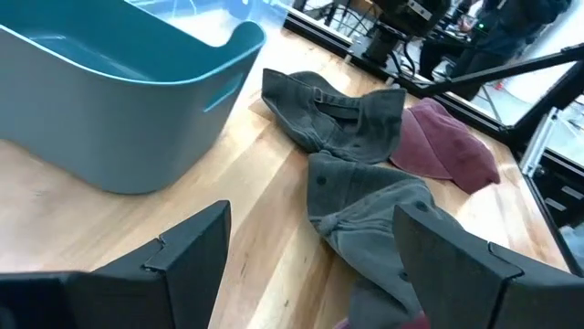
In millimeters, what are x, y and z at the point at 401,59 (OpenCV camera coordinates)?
(250, -249, 687)

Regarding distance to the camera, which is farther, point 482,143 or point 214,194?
point 482,143

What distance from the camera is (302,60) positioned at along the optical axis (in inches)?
22.97

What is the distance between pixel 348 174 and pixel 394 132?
9.6cm

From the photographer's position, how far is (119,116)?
16.8 centimetres

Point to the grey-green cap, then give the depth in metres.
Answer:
(374, 210), 0.224 metres

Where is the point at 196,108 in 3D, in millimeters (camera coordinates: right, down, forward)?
(-67, -40, 201)

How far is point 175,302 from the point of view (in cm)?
6.5

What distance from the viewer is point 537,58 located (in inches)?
23.16

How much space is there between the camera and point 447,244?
0.248ft

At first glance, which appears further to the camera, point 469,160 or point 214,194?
point 469,160

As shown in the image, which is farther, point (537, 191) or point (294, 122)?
point (537, 191)

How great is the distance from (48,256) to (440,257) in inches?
8.99

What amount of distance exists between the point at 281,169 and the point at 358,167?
89mm

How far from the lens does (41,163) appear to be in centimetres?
23.0

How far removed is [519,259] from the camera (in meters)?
0.066

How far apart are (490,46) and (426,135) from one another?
1.562 m

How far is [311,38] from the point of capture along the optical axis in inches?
27.17
